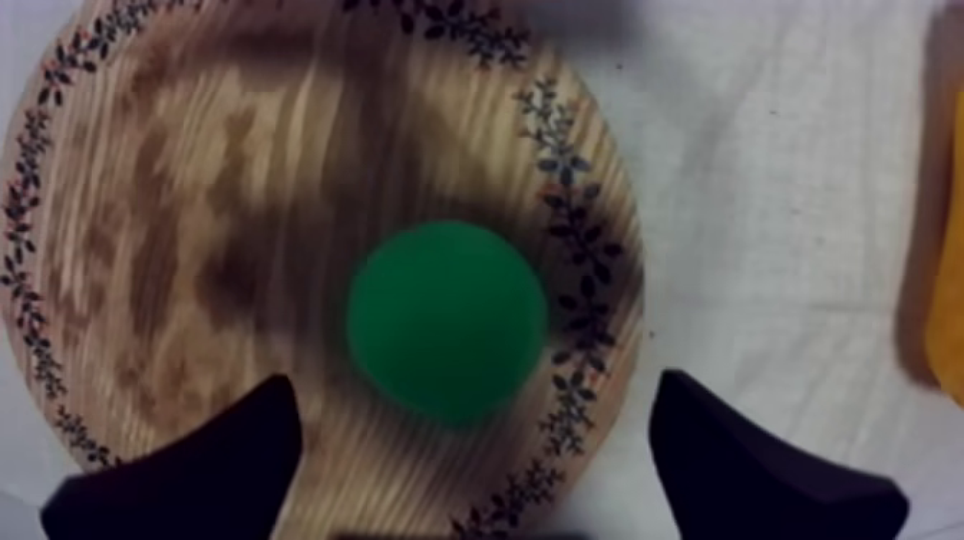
A gripper closing on the pear needs an opening of about 6.1 centimeters.
The board appears at a camera distance of 20.4 centimeters.
Depth comparison of the basket and the pear: the farther is the basket.
